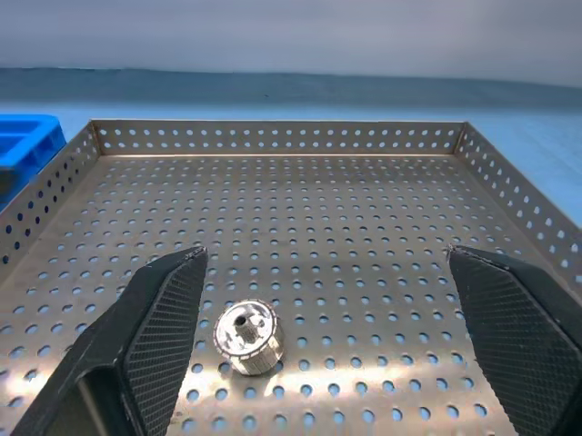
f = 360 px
Let me know the depth of the point at (398, 284). No need to be exact.
Answer:
Approx. 261 mm
please estimate depth for the roller near (247, 337)
No need to be exact.
Answer:
Approx. 190 mm
Can you tell me whether the point at (521, 215) or the point at (349, 306) is closer to the camera?
Answer:
The point at (349, 306)
what's the real distance the roller near (247, 337) to the point at (63, 280)
No need to be exact.
Answer:
Approx. 157 mm
What depth would a depth sensor at the camera report for the point at (237, 406)? No need to be exact.
Answer:
Approx. 190 mm
Compute the depth difference, the point at (169, 263) minus the point at (126, 351). No need to be exact.
Answer:
Approx. 25 mm
Give me the depth of the point at (63, 280). No need to be exact.
Answer:
Approx. 257 mm
